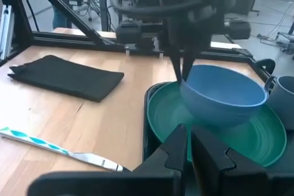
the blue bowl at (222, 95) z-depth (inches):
15.3
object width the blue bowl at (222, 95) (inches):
4.8
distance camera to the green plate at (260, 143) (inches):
12.9
